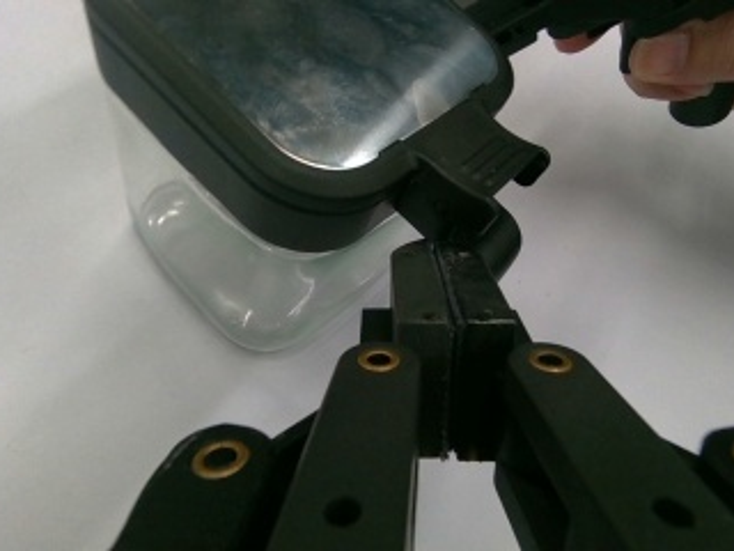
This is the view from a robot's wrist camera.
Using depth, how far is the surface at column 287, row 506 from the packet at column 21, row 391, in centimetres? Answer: packet not found
